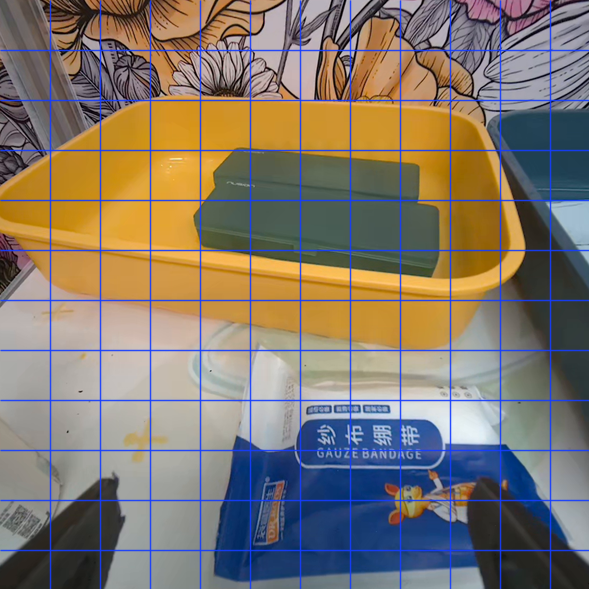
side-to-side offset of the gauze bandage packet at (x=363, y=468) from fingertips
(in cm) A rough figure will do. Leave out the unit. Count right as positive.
3
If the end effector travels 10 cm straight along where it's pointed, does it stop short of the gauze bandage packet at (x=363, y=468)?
no
